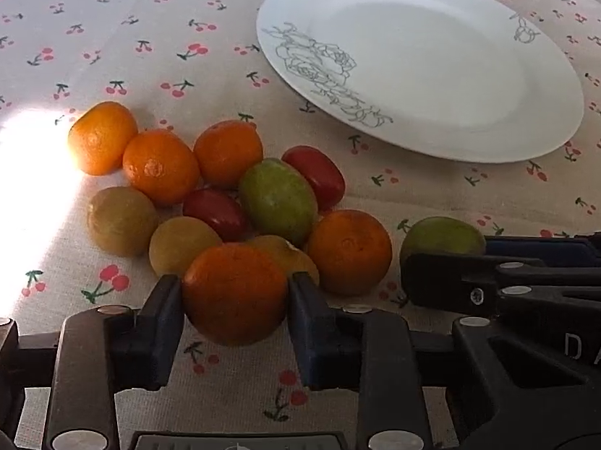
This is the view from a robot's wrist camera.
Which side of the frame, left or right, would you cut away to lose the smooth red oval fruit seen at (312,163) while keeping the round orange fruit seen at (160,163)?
Right
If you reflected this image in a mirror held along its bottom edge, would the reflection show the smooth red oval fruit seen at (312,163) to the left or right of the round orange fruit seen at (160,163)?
Right
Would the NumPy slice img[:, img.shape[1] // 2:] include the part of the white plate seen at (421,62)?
Yes
